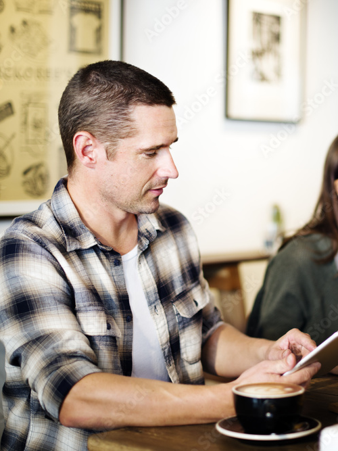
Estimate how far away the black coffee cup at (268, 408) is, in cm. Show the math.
Opposite edges: (234, 407), (301, 407)
Actual size ~ 10.7 cm
Apparent size = 301 - 234 = 67 px
Focal length ~ 590 px
Depth = focal length * actual size / apparent size = 590 * 10.7 / 67 = 94.2 cm
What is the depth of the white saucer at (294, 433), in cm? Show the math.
Opposite edges: (215, 428), (320, 428)
Actual size ~ 17.4 cm
Apparent size = 320 - 215 = 105 px
Depth = focal length * actual size / apparent size = 590 * 17.4 / 105 = 97.8 cm
